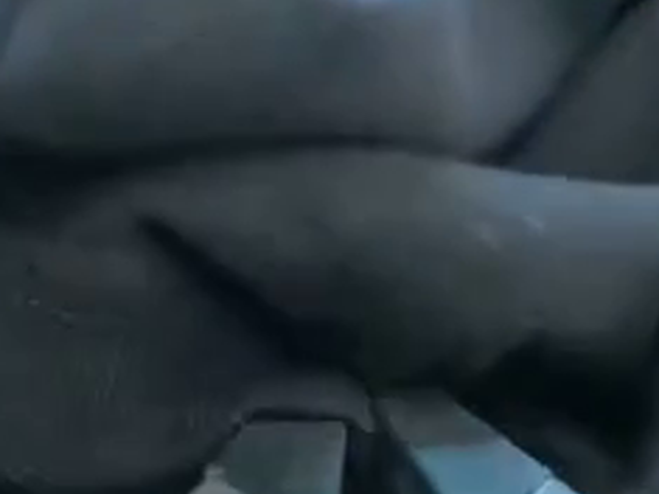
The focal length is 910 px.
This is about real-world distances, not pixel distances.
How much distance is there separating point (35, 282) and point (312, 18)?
0.041 meters

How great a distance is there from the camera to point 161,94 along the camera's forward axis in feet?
0.306

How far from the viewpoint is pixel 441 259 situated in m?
0.095

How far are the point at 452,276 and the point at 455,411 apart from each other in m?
0.015

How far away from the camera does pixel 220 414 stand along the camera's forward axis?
100 millimetres

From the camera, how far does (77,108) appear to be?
9.3 centimetres

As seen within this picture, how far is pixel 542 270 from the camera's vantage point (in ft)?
0.322

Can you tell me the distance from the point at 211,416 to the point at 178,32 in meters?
0.042

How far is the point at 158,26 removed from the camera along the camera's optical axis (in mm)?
91

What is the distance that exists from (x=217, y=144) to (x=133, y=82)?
0.011 m

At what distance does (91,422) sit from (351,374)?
0.097 ft

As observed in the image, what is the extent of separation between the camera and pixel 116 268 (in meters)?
0.097

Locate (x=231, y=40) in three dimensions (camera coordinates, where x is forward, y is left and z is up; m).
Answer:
(0.092, 0.010, 0.021)

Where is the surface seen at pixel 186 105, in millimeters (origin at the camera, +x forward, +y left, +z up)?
(94, 15, 15)

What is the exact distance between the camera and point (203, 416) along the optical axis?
100 mm

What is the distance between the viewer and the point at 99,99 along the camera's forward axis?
0.093m

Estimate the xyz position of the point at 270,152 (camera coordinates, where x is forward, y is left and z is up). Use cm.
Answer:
(9.8, 0.7, 1.0)
